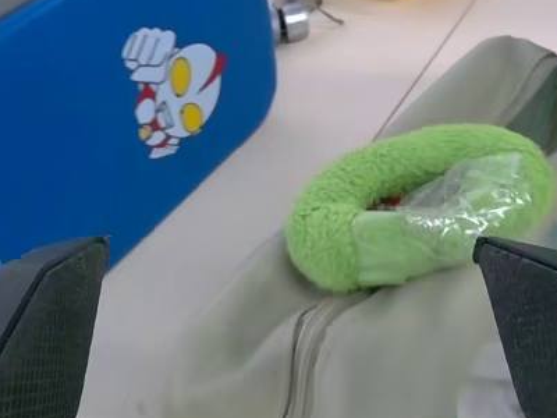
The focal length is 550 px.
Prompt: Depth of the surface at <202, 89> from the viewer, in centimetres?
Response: Roughly 39.7cm.

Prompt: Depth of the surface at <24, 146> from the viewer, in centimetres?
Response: Roughly 29.4cm.

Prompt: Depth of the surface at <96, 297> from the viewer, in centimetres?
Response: Roughly 9.2cm.

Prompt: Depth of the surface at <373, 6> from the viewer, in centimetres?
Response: Roughly 61.3cm.

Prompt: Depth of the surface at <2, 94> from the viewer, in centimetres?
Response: Roughly 27.6cm.

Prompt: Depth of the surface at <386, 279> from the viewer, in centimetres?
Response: Roughly 16.5cm.

